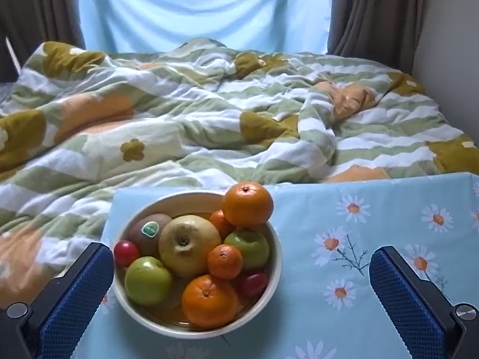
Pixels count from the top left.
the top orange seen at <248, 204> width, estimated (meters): 0.058
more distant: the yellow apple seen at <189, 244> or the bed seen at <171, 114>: bed
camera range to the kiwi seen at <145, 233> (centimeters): 33.7
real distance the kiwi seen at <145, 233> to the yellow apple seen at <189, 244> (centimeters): 6.7
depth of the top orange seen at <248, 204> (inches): 13.0
